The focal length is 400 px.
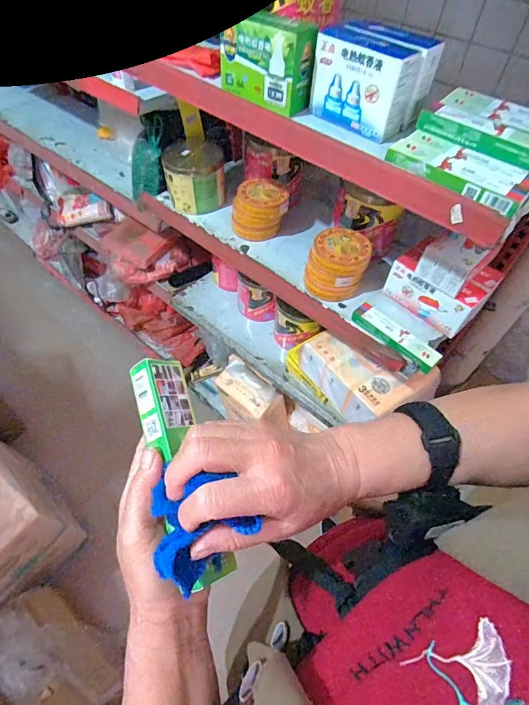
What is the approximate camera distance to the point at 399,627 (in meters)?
0.242

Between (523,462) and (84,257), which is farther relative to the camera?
(84,257)

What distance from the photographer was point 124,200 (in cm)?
111.4

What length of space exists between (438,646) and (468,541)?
59mm

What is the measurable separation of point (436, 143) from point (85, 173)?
102.3cm

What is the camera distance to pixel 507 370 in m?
1.050

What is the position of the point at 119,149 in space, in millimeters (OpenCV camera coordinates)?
(-450, -630, 1229)

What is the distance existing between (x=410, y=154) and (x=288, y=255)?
38.5 cm

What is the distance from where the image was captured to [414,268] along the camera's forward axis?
70.5 cm

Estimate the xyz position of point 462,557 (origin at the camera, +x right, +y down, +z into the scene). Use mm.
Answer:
(118, 122, 236)

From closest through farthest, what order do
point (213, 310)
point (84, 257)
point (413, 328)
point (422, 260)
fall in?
point (422, 260), point (413, 328), point (213, 310), point (84, 257)

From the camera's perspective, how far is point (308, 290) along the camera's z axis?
77.5 cm

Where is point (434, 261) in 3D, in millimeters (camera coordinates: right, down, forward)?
(282, -150, 654)

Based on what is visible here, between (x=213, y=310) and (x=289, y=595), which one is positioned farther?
(x=213, y=310)

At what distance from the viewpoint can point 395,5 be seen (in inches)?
25.49

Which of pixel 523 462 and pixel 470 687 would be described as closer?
pixel 470 687

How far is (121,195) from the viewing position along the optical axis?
1108 mm

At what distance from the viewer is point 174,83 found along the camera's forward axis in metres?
0.672

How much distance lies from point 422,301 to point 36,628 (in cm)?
114.2

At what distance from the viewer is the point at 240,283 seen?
1.105 m

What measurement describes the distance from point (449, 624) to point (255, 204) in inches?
29.62

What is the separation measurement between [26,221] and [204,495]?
78.49 inches

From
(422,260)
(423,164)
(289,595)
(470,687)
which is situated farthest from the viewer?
(422,260)
